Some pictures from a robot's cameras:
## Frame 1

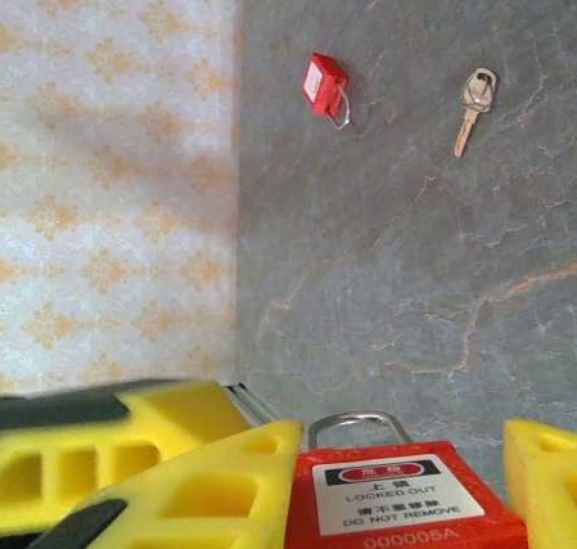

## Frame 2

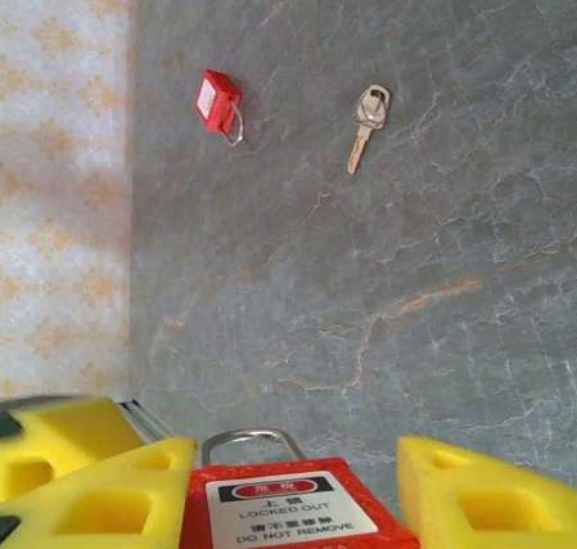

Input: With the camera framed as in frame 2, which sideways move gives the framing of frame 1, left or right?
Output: Left.
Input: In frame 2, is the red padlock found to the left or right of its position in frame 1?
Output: Left.
